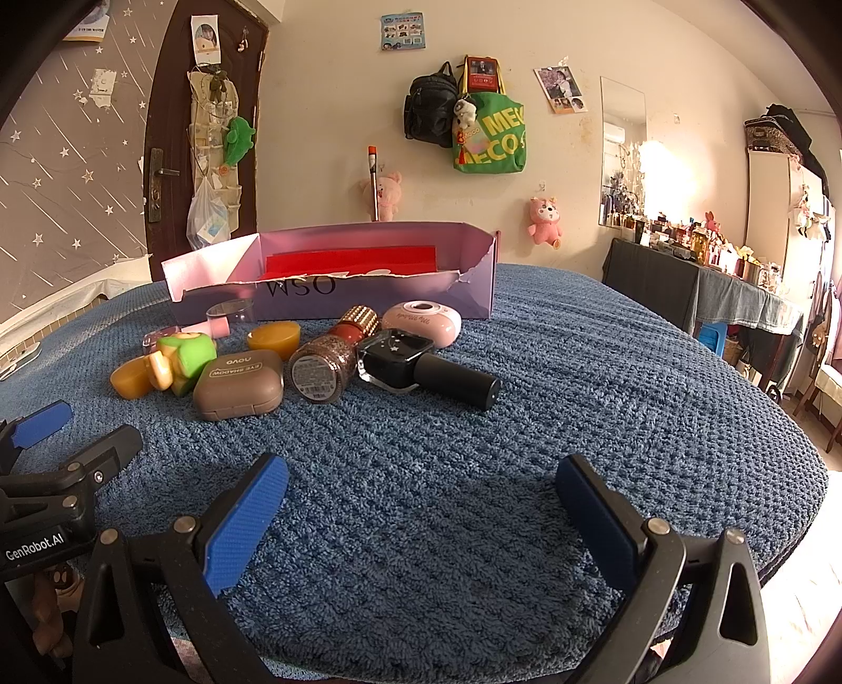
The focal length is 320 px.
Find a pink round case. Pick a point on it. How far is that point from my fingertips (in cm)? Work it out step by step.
Where the fingertips would meet: at (424, 454), depth ≈ 12.9 cm
Pink round case: at (421, 321), depth ≈ 20.0 cm
Ahead = object depth − fingertip depth = 20.0 − 12.9 = 7.1 cm
Right of the fingertips ≈ -0.1 cm
Down from the fingertips ≈ -6.4 cm
Distance = √(ahead² + right² + down²) = √(7.1² + (-0.1)² + (-6.4)²) = 9.6 cm
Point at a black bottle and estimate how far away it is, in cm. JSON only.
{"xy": [427, 369], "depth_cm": 15.9}
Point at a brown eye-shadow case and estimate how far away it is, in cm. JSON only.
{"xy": [240, 384], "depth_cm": 13.6}
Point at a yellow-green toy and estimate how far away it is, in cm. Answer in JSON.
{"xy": [184, 355], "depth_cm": 14.4}
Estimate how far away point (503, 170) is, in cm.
118.0
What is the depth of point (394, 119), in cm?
116.4
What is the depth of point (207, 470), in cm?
10.7
